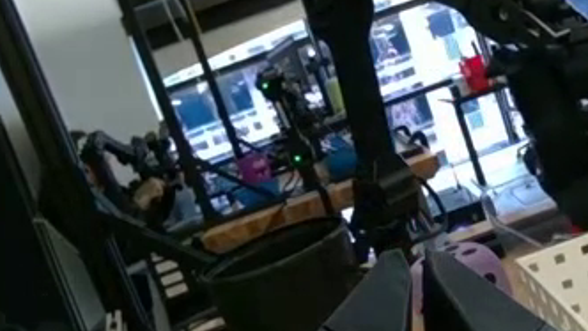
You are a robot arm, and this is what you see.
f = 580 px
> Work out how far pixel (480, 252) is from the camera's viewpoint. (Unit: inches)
21.8 inches
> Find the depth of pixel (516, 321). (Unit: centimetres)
7.2 centimetres
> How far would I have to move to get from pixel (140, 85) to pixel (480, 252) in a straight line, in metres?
3.335 metres
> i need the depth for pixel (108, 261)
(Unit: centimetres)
77.1 centimetres
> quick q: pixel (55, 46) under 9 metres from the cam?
Yes
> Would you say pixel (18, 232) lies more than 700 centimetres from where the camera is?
No
